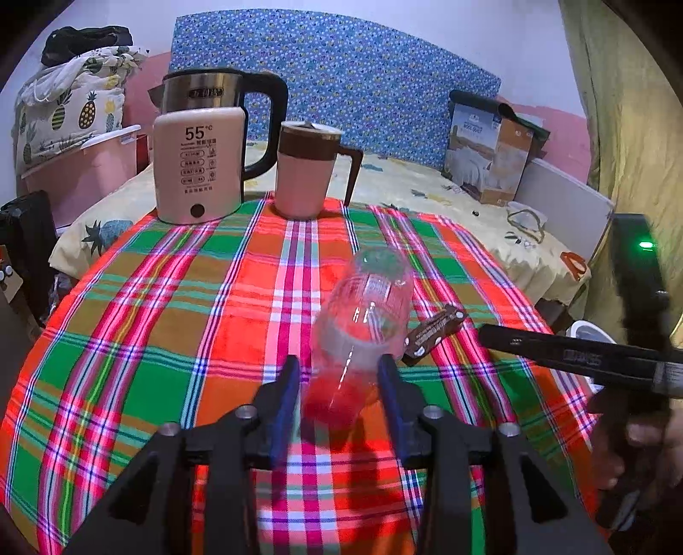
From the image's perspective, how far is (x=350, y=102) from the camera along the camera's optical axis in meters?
1.107

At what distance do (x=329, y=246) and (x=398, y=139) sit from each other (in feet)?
4.302

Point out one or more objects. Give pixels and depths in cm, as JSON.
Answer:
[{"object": "plaid-covered worktop", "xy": [150, 324], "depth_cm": 17.1}, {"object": "bed", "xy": [427, 188], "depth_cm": 103.4}]

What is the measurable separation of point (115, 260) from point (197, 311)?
148mm

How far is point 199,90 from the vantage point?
214 mm

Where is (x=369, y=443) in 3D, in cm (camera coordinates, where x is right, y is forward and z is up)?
(1.9, 14.1, -9.1)

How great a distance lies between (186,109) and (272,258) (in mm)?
226

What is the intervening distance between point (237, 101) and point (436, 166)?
4.766ft

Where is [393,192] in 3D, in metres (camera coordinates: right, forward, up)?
(0.192, 0.848, 0.350)

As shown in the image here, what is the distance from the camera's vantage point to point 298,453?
0.425 feet

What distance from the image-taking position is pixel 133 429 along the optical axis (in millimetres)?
108

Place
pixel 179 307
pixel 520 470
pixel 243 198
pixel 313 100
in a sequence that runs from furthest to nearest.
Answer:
1. pixel 313 100
2. pixel 243 198
3. pixel 179 307
4. pixel 520 470

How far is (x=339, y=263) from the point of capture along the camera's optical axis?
0.938 feet

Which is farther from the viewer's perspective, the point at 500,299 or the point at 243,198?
the point at 243,198

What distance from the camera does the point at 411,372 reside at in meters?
0.190

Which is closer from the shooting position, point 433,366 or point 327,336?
point 327,336

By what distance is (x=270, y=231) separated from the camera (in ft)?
1.043

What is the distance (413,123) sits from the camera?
3.997 feet
